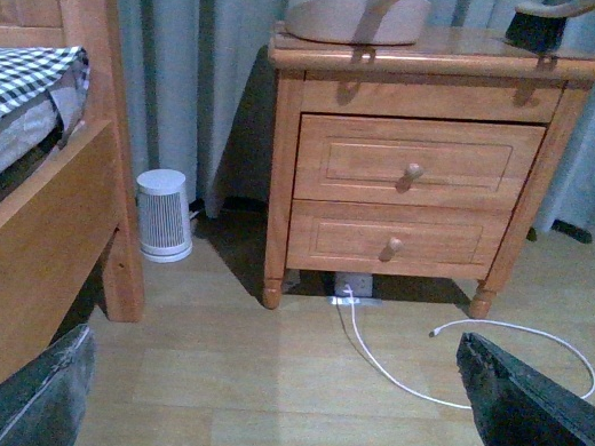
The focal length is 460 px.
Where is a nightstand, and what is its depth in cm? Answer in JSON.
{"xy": [407, 185], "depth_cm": 78.6}
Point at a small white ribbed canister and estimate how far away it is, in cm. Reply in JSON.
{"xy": [165, 214], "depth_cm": 104.2}
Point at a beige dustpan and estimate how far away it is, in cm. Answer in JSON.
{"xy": [359, 15], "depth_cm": 65.3}
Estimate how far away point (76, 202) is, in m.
0.55
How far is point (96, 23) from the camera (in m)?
0.62
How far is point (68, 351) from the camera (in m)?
0.09
